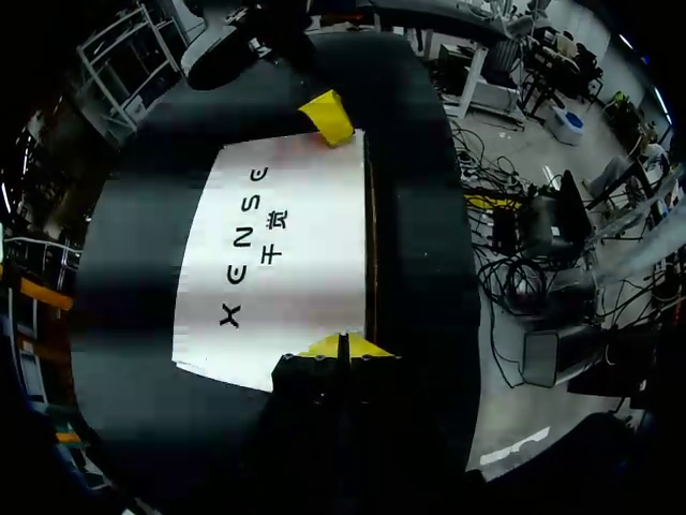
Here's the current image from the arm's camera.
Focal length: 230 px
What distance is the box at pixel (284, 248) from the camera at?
0.14 m
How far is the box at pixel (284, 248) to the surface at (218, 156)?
0.13 m
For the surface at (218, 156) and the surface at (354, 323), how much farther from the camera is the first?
0.06 m
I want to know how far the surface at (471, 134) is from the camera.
1.21 m
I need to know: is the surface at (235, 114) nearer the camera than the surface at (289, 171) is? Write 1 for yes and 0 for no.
0
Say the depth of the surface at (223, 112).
0.27 m
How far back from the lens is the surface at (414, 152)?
0.21 m
